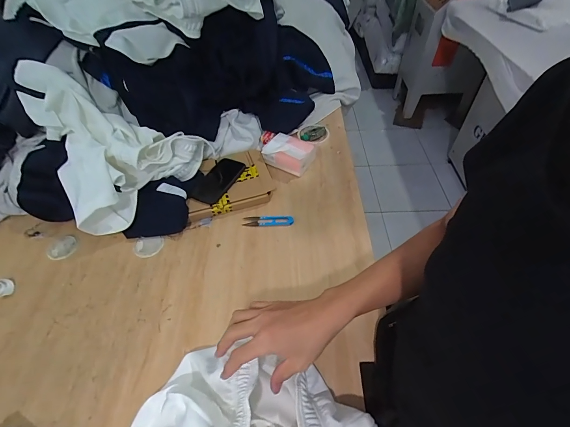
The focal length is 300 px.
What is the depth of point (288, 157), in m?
0.790
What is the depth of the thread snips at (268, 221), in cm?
71.6
